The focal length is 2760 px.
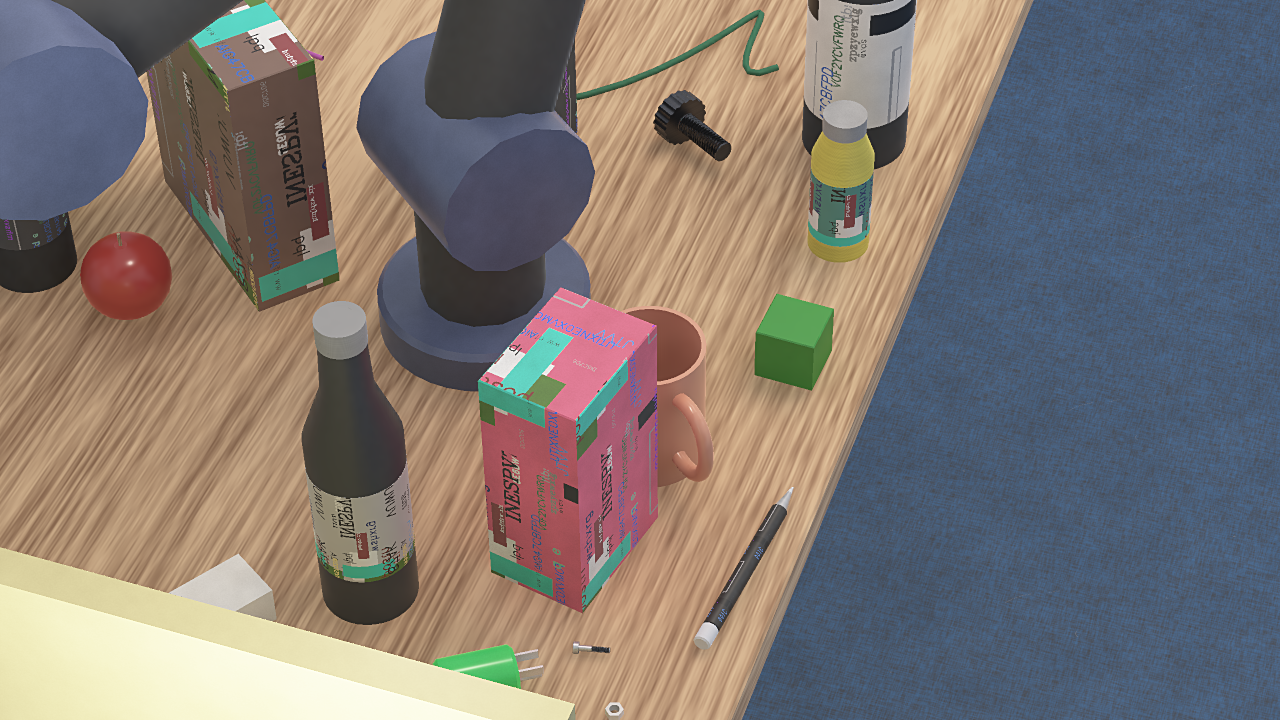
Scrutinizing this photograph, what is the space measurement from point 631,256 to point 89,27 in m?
0.572

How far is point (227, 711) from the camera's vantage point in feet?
4.190

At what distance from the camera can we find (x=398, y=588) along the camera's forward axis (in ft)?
5.522

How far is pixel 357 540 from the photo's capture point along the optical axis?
1.640 meters

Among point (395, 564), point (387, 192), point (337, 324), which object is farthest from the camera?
point (387, 192)

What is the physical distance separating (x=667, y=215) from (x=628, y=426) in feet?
1.115

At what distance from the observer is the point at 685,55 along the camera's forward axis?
208.4cm

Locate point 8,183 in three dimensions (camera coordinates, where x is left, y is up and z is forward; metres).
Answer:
(0.331, 0.092, 1.446)

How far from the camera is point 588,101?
205.3cm

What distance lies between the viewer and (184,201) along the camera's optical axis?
1.963m

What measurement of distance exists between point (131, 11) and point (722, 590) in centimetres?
51.7

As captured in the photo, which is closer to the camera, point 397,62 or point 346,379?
point 346,379

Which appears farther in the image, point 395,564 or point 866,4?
point 866,4

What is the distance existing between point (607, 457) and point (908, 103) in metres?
0.473

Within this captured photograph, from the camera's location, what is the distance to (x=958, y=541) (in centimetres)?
285.1

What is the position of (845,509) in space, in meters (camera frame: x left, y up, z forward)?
(-0.215, -0.156, 2.884)

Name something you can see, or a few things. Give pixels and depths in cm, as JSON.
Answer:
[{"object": "bottle", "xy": [841, 184], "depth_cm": 187.5}]

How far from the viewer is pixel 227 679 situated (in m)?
1.259
